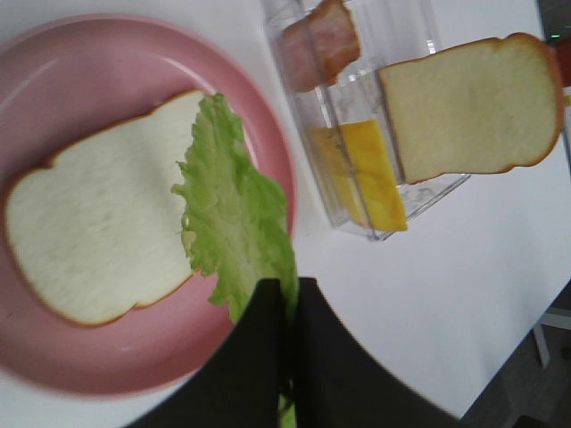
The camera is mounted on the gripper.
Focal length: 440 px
Estimate the distance from the camera to the surface at (388, 342). Give it in inches. Answer in a sentence.
Answer:
I'd say 16.0 in.
Can you measure the surface at (486, 406) to the surface at (388, 342) (inches)? Tell me briefly.
Answer:
About 78.9 in apart.
Distance of the surface at (350, 160) relative to the surface at (236, 382) (inches)? Tell me briefly.
Answer:
Around 9.9 in.
Which is further off, the surface at (22, 234) or the surface at (350, 160)? Answer in a sentence.
Answer:
It would be the surface at (350, 160).
How much distance lies between the surface at (320, 45) and the surface at (22, 234), point to point (inches)? Answer in a sentence.
Answer:
That's roughly 8.1 in.
What's the depth to the surface at (320, 45) (inches)? Answer in a sentence.
Answer:
The camera is 11.4 in from the surface at (320, 45).
Depth of the surface at (486, 406) from the viewer (inches)? Tell me briefly.
Answer:
Somewhere near 79.9 in.
